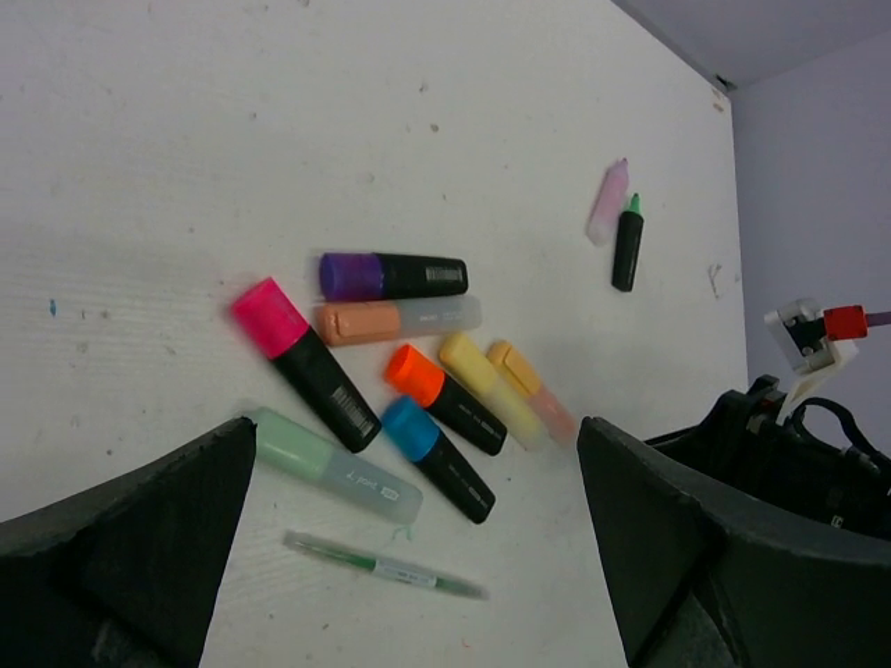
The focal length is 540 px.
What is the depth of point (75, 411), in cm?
22.2
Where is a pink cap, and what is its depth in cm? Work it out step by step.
Position in the image: (265, 312)
Endpoints: (248, 291), (291, 346)
Size in pixels = √((291 − 248)² + (346 − 291)²) = 70 px
Real size ≈ 3.3 cm
Distance from the camera = focal length × real size ÷ size in pixels = 540 × 3.3 ÷ 70 = 25.5 cm
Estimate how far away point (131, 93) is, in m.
0.244
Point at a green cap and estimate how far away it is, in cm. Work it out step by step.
Position in the image: (288, 446)
Endpoints: (274, 465), (296, 423)
Size in pixels = √((296 − 274)² + (465 − 423)²) = 47 px
Real size ≈ 2.2 cm
Distance from the camera = focal length × real size ÷ size in pixels = 540 × 2.2 ÷ 47 = 25.3 cm
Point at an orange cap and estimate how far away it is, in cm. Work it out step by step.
Position in the image: (412, 375)
Endpoints: (392, 358), (438, 394)
Size in pixels = √((438 − 392)² + (394 − 358)²) = 58 px
Real size ≈ 3.6 cm
Distance from the camera = focal length × real size ÷ size in pixels = 540 × 3.6 ÷ 58 = 33.5 cm
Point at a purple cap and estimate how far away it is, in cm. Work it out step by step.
Position in the image: (351, 277)
Endpoints: (319, 277), (382, 277)
Size in pixels = 382 − 319 = 63 px
Real size ≈ 3.5 cm
Distance from the camera = focal length × real size ÷ size in pixels = 540 × 3.5 ÷ 63 = 30.0 cm
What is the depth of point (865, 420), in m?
0.648
